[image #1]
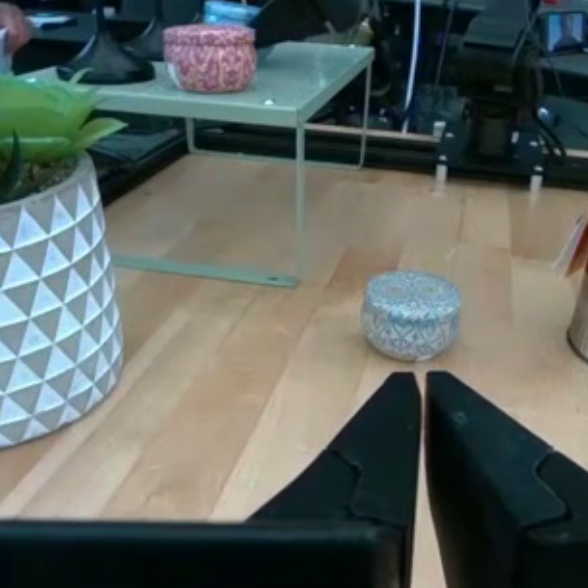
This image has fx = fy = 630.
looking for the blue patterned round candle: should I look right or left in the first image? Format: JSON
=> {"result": "right"}
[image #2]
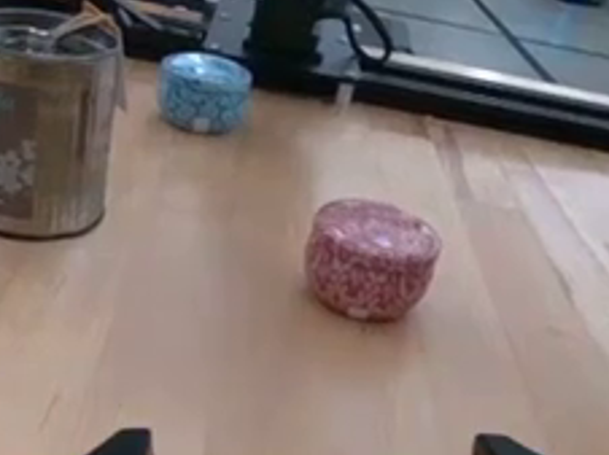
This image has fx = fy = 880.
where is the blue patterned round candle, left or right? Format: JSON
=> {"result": "left"}
